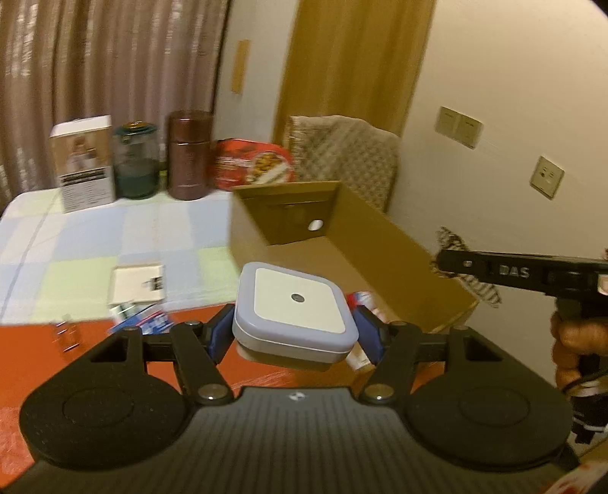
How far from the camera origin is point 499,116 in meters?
0.607

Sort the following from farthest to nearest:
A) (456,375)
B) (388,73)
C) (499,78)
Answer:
(388,73)
(499,78)
(456,375)

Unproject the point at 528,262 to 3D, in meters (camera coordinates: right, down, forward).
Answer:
(0.135, 0.011, 0.125)

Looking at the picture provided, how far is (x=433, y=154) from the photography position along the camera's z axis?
851 mm

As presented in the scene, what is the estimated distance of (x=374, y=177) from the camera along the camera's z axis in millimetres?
908

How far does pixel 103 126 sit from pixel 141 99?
918mm

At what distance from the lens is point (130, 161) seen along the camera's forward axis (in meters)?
0.520

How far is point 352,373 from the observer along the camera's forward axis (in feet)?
0.692

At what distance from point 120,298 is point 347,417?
415 millimetres

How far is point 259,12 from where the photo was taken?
0.746 m

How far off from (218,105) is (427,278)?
4.185 feet

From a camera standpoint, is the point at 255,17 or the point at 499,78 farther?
the point at 255,17

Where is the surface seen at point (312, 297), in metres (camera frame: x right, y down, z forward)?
(0.008, 0.029, 0.149)

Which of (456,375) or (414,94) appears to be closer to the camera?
(456,375)

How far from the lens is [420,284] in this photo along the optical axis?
0.389 metres

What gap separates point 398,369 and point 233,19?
1.437 meters

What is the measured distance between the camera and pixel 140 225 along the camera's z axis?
50.8 cm

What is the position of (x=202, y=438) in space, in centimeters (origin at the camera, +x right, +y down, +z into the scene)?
(-1.9, 3.9, 4.4)

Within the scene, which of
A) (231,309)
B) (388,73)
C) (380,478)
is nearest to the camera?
(380,478)

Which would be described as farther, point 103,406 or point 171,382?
point 171,382

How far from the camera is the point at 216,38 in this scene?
1.102 meters

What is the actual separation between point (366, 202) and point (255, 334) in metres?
0.393

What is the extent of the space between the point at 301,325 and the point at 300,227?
1.379 ft
